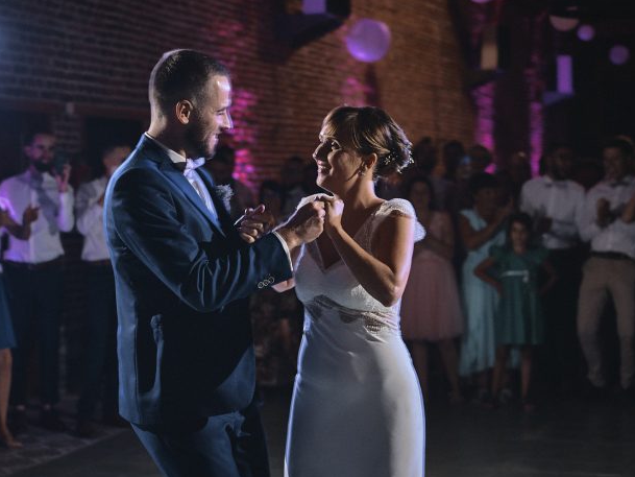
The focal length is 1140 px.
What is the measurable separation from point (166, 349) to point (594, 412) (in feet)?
16.2

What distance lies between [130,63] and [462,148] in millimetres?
2957

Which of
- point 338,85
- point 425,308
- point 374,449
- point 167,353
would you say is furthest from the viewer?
point 338,85

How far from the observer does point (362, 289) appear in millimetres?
3021

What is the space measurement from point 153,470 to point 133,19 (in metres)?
4.56

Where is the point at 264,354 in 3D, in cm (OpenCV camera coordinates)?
(-36, 78, 771)

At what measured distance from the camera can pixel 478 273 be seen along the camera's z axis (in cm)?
737

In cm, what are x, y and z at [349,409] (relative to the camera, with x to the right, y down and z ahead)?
(8, 44, 297)

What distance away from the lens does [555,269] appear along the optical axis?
298 inches

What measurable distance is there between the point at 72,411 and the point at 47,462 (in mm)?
1522

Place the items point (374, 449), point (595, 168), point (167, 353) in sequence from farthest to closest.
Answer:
point (595, 168) → point (374, 449) → point (167, 353)

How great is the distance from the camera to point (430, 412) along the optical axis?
7.04 meters

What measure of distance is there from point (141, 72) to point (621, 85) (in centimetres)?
1831

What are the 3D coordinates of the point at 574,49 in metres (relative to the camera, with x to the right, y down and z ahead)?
(5.00, -3.68, 22.33)

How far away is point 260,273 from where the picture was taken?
2.45 m

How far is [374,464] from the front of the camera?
2949 mm

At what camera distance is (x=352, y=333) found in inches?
119

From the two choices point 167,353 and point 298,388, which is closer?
point 167,353

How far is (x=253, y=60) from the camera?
36.3 ft

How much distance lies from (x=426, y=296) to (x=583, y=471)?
2125 mm

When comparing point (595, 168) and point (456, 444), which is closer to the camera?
point (456, 444)

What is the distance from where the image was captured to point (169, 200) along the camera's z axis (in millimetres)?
2478

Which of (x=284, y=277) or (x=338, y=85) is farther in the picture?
(x=338, y=85)
